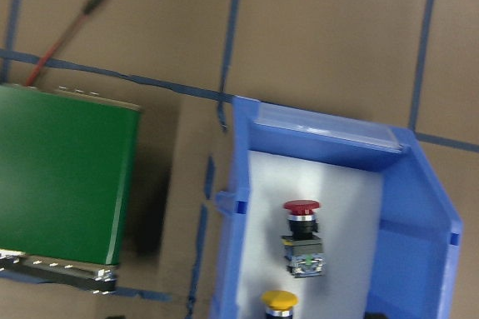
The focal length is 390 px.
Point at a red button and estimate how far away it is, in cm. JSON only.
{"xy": [300, 206], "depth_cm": 39.8}
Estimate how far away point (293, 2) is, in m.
0.455
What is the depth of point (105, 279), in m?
0.370
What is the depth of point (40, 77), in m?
0.425
